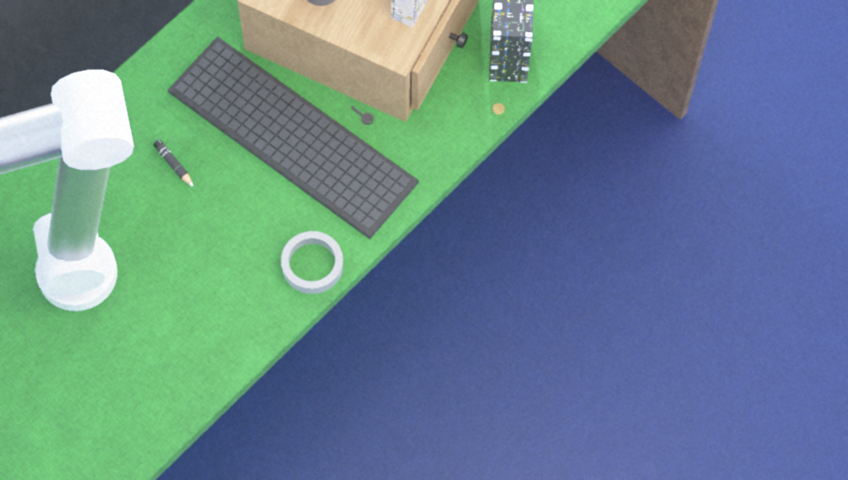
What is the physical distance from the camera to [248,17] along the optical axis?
3.44m

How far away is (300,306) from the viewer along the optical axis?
338.2cm

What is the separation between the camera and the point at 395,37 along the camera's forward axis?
11.101 feet

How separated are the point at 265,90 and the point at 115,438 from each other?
25.27 inches

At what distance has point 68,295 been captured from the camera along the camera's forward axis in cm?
334.8

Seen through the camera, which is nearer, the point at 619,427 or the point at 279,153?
the point at 279,153

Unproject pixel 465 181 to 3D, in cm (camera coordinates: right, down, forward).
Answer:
(8.6, -12.2, 436.9)

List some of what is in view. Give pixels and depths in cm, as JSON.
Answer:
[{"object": "box", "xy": [510, 40], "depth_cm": 340.5}, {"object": "keyboard", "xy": [293, 137], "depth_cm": 347.9}]

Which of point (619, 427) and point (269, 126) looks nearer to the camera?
point (269, 126)

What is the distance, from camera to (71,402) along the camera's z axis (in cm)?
331.5

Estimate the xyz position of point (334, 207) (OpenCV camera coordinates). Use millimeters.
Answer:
(-147, -53, 3434)

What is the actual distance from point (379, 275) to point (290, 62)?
0.86 meters

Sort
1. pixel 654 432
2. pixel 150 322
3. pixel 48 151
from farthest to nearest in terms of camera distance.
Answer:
pixel 654 432 > pixel 150 322 > pixel 48 151

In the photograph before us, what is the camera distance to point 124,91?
3528 millimetres

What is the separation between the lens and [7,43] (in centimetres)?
375.3

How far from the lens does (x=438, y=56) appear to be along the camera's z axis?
3.47 m

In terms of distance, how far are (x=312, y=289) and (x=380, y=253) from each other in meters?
0.13

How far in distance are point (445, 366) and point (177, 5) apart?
35.40 inches
